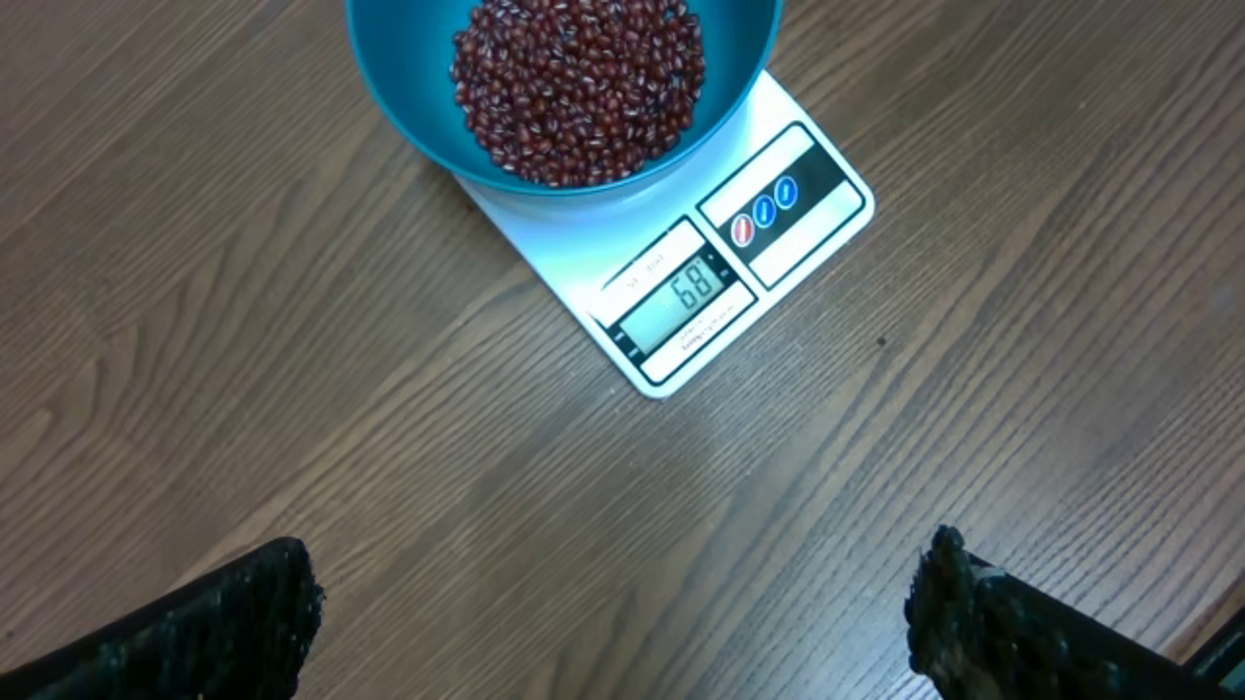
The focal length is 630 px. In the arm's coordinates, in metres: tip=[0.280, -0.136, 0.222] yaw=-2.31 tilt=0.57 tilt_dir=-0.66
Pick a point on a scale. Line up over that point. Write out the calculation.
Scale: at (749, 245)
Where the gripper would land: (645, 466)
Offset right in the picture ≈ 0.052 m
Offset up in the picture ≈ 0.109 m
Picture right, in the arm's axes = (cos(yaw), sin(yaw)) = (cos(-2.31), sin(-2.31)) = (-0.674, -0.739)
Picture up, in the arm's axes = (-sin(yaw), cos(yaw)) = (0.739, -0.674)
Move = offset right × picture right + offset up × picture up = 0.052 × (-0.674, -0.739) + 0.109 × (0.739, -0.674) = (0.046, -0.112) m
New position = tip + move = (0.280, -0.136) + (0.046, -0.112) = (0.326, -0.248) m
Distance to move = √(0.046² + (-0.112)²) = 0.121 m
Lined up before moving (within 0.02 m)? 0.121 ≥ 0.02, so no
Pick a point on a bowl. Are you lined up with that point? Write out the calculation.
Bowl: at (407, 117)
Where the gripper would land: (645, 466)
Offset right in the picture ≈ -0.094 m
Offset up in the picture ≈ 0.143 m
Picture right, in the arm's axes = (cos(yaw), sin(yaw)) = (cos(-2.31), sin(-2.31)) = (-0.674, -0.739)
Picture up, in the arm's axes = (-sin(yaw), cos(yaw)) = (0.739, -0.674)
Move = offset right × picture right + offset up × picture up = -0.094 × (-0.674, -0.739) + 0.143 × (0.739, -0.674) = (0.169, -0.027) m
New position = tip + move = (0.280, -0.136) + (0.169, -0.027) = (0.449, -0.163) m
Distance to move = √(0.169² + (-0.027)²) = 0.171 m
Lined up (within 0.02 m)? 0.171 ≥ 0.02, so no
